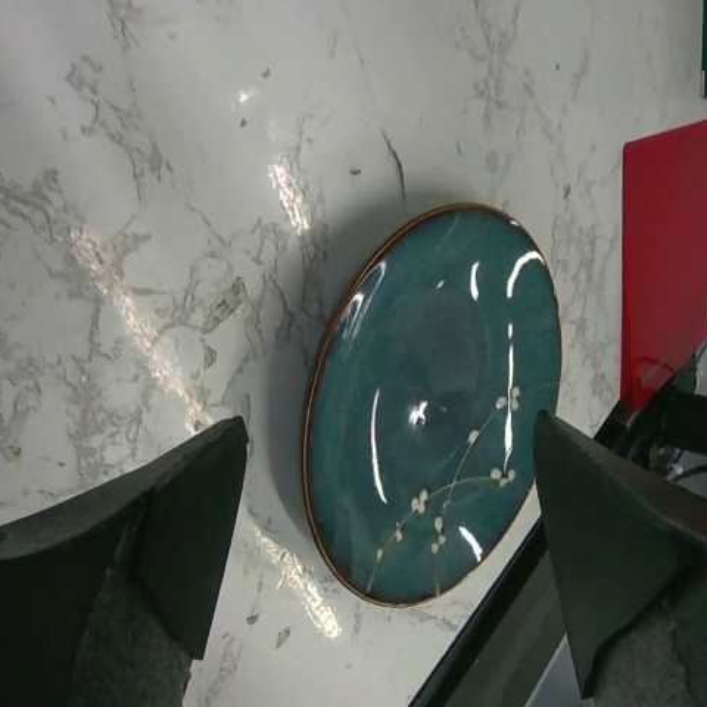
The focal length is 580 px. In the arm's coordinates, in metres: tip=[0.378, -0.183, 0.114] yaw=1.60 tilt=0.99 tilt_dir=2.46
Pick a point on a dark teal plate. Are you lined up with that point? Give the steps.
Dark teal plate: at (438, 364)
Spot straight below the gripper: (192, 367)
Gap right in the picture ≈ 0.142 m
Gap up in the picture ≈ -0.020 m
Picture right, in the arm's axes = (cos(yaw), sin(yaw)) = (cos(1.60), sin(1.60)) = (-0.029, 1.000)
Picture up, in the arm's axes = (-sin(yaw), cos(yaw)) = (-1.000, -0.029)
Move = gap right * picture right + gap up * picture up = 0.142 * (-0.029, 1.000) + (-0.020) * (-1.000, -0.029) = (0.016, 0.143) m
Target = tip + move = (0.378, -0.183) + (0.016, 0.143) = (0.394, -0.040) m
Distance to move = sqrt(0.016^2 + 0.143^2) = 0.144 m
Lined up (within 0.02 m)? 0.144 >= 0.02, so no
